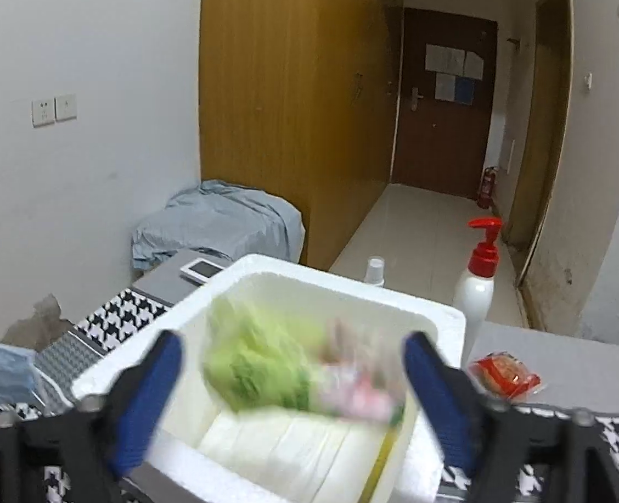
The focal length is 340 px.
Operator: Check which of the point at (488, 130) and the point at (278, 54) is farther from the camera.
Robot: the point at (488, 130)
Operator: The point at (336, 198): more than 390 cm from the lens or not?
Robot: no
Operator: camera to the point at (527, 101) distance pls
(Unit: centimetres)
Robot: roughly 210 cm
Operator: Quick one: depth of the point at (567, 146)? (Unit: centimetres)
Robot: roughly 137 cm
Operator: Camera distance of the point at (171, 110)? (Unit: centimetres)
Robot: roughly 127 cm
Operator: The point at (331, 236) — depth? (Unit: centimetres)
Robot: roughly 189 cm
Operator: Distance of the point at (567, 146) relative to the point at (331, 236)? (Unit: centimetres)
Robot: roughly 148 cm
